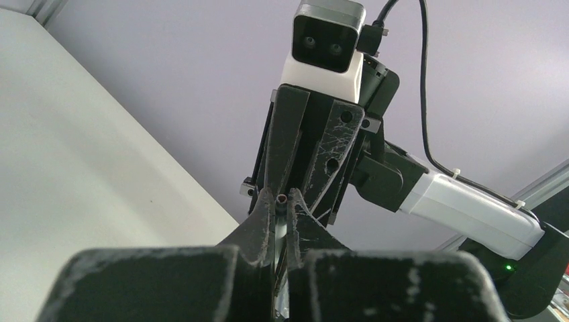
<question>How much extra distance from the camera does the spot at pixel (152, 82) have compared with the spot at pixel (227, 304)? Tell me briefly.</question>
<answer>Approximately 24.5 inches.</answer>
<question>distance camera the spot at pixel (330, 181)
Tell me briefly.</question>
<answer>Roughly 7.1 inches from the viewpoint.</answer>
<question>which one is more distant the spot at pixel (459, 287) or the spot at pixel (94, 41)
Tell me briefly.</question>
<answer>The spot at pixel (94, 41) is farther.</answer>
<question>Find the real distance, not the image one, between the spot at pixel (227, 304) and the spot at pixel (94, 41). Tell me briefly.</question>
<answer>Approximately 31.2 inches.</answer>
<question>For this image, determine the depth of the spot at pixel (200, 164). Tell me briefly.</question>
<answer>I'd say 27.4 inches.</answer>
